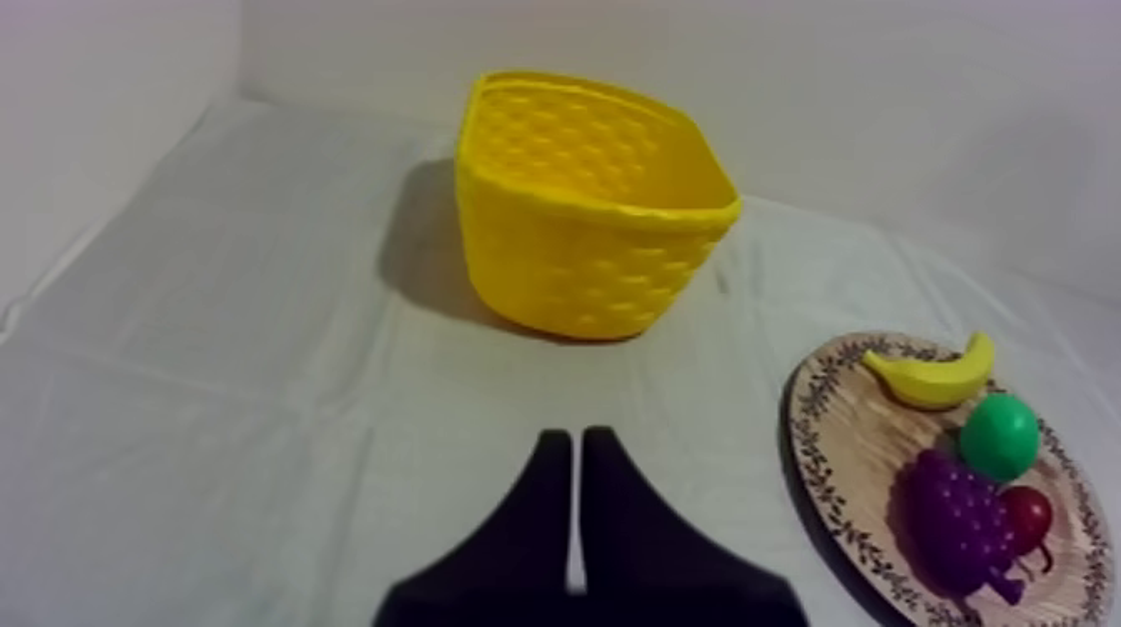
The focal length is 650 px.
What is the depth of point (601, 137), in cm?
57.1
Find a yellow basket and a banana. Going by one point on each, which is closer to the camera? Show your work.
Yellow basket: at (624, 250), depth ≈ 38.7 cm
Banana: at (931, 384), depth ≈ 44.8 cm
Compare the depths: 38.7 < 44.8
Closer: yellow basket
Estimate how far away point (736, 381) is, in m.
0.449
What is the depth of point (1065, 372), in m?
0.581
